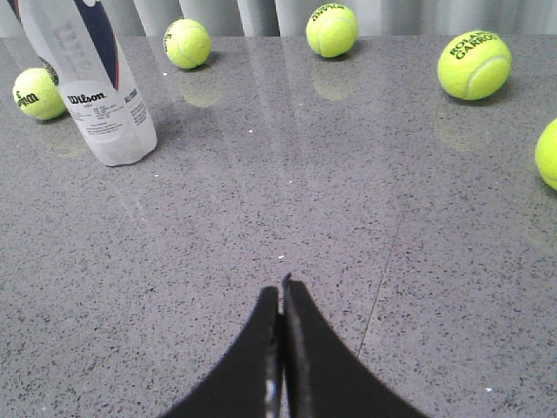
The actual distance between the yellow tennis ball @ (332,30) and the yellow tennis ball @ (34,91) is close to 38.1cm.
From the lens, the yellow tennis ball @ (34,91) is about 54.3cm away.
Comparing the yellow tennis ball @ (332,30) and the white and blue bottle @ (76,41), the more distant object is the yellow tennis ball.
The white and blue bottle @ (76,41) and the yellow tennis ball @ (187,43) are 24.5cm apart.
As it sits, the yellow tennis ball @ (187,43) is 6.3cm tall.
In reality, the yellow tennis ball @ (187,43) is 6.5cm wide.
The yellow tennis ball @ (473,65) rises 6.2cm from the work surface.
